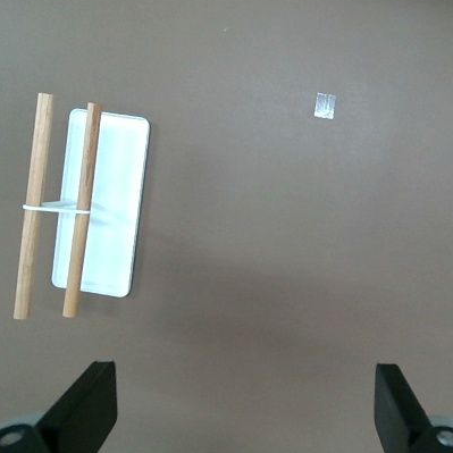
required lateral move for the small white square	right
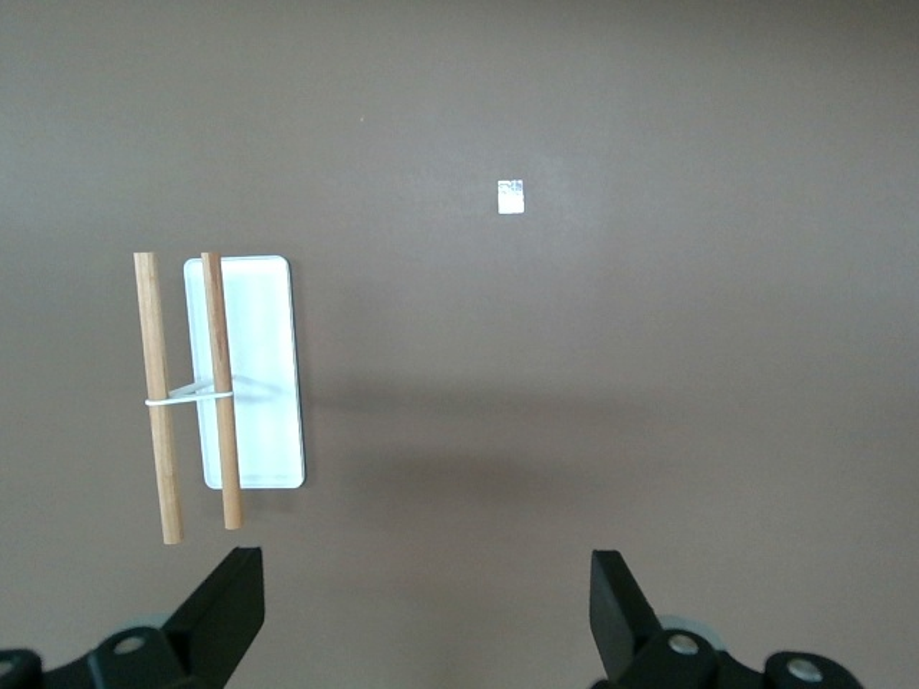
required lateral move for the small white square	right
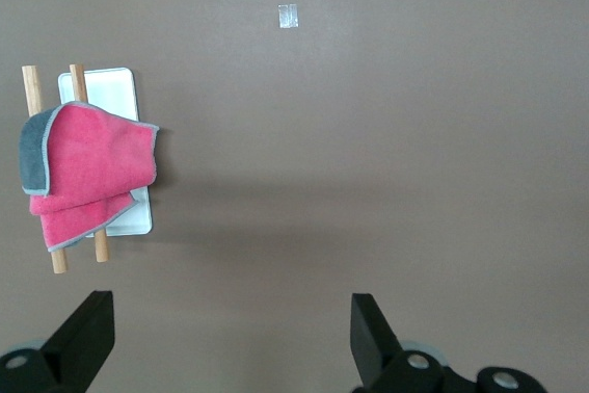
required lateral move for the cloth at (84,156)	left
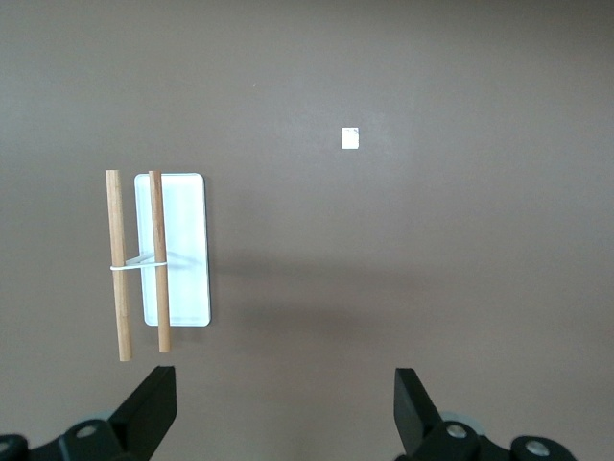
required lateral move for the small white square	right
